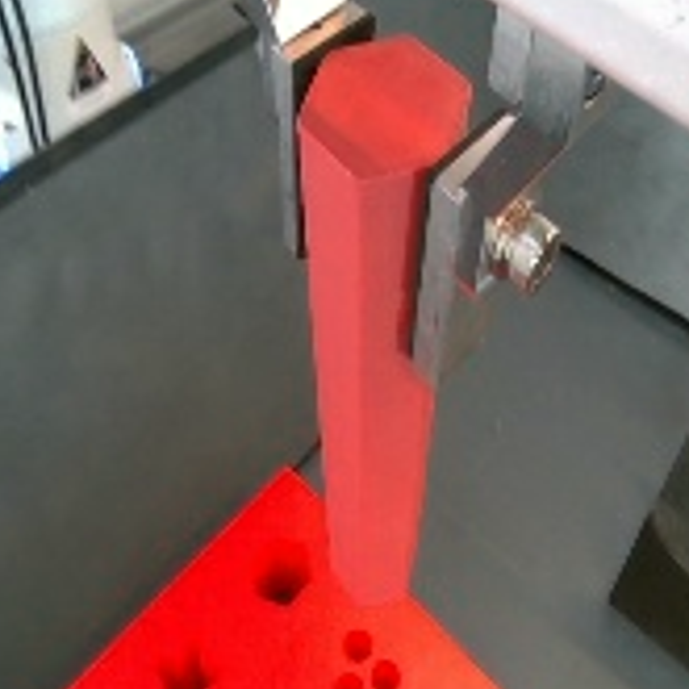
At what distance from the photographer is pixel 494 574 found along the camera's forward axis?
43.3cm

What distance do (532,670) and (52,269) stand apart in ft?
1.133

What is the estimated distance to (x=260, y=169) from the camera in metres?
0.476

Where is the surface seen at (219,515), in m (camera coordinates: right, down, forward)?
(-0.084, 0.087, 0.435)

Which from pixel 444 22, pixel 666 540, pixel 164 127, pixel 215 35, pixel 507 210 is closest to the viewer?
pixel 507 210

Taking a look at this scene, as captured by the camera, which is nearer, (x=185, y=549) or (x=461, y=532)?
(x=185, y=549)

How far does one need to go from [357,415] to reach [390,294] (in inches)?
1.35

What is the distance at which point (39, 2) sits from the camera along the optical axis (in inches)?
20.48

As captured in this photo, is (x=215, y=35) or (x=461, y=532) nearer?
(x=461, y=532)

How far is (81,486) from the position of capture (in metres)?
0.387

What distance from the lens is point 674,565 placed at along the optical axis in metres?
0.372

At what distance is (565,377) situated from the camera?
532 millimetres

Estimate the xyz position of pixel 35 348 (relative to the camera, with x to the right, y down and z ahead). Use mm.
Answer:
(-181, 2, 380)

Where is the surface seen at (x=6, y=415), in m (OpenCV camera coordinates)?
(-0.193, 0.030, 0.367)

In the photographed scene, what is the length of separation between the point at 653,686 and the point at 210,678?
26.9 cm

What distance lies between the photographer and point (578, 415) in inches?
20.13

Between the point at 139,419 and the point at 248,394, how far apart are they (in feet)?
0.253

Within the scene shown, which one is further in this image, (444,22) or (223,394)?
(444,22)

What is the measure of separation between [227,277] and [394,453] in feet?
0.973

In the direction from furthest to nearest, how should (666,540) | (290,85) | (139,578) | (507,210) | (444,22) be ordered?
1. (444,22)
2. (139,578)
3. (666,540)
4. (290,85)
5. (507,210)

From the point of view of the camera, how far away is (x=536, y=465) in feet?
1.588

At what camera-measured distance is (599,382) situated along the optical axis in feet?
1.743

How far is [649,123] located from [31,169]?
1.641ft
